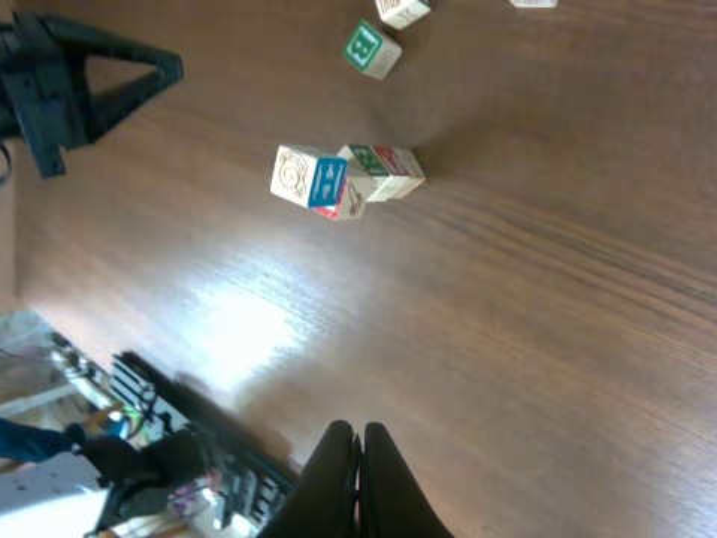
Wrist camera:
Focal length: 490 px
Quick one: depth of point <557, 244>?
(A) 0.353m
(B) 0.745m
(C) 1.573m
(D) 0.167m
(A) 0.353m
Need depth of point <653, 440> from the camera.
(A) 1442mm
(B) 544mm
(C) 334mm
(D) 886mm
(C) 334mm
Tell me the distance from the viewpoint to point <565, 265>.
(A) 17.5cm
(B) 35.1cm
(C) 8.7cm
(B) 35.1cm
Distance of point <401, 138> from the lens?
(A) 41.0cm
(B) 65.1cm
(A) 41.0cm
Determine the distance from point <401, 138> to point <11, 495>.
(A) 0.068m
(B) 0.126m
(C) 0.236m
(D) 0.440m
(D) 0.440m
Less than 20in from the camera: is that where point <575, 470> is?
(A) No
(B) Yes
(B) Yes
